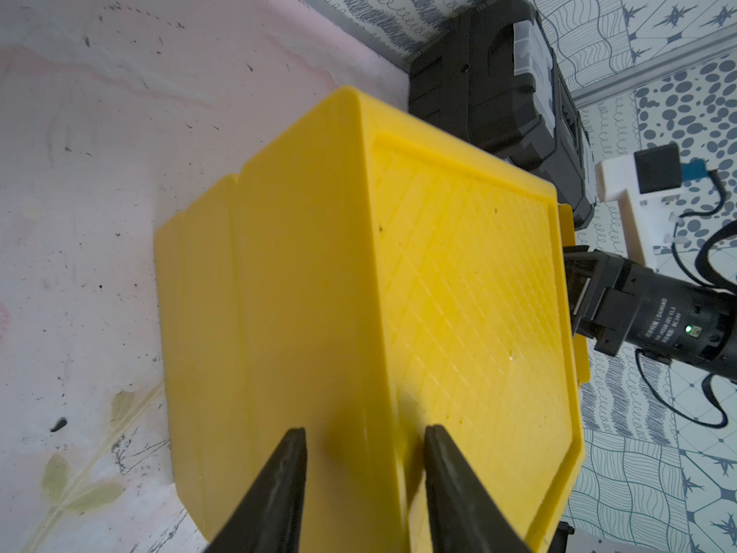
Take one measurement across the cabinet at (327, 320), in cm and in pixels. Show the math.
Real span ~ 27.9 cm
Opposite edges: (160, 320), (569, 320)
Apparent span = 569 - 160 = 409 px
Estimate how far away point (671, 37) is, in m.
0.522
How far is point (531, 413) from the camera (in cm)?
15.9
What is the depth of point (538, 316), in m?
0.179
